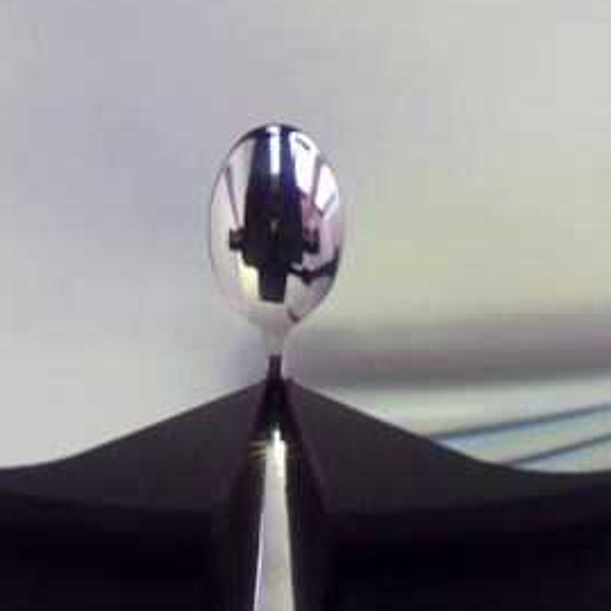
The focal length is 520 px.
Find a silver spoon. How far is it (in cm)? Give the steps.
Location: (273, 194)
Edges: (212, 250), (341, 250)
Apparent size = 341 - 212 = 129 px
Actual size: about 2.6 cm
Distance from the camera = focal length * actual size / apparent size = 520 * 2.6 / 129 = 10.5 cm
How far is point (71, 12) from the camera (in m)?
0.192
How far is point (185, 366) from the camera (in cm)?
19.4
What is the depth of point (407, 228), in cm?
20.3
